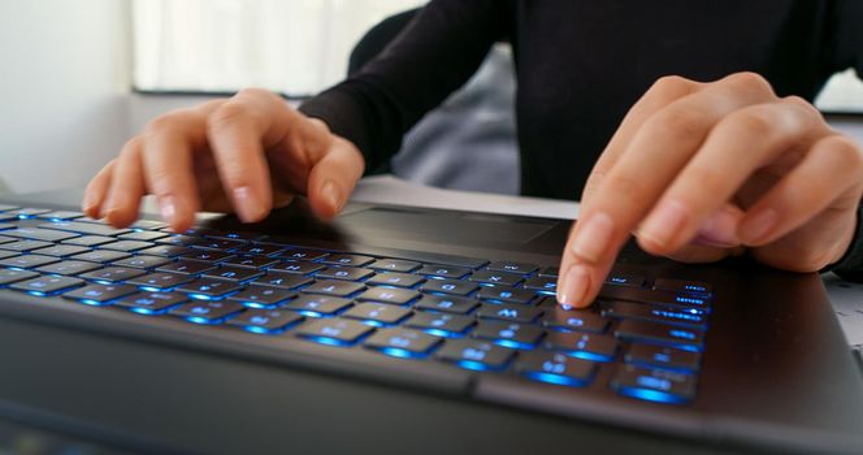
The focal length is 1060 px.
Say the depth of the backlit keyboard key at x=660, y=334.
About 31.7 cm.
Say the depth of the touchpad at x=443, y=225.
About 46.9 cm.
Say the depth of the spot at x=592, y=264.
About 34.8 cm.
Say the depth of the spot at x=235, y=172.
About 43.8 cm.
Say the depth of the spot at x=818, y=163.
About 37.5 cm.
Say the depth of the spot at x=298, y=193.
About 53.2 cm.
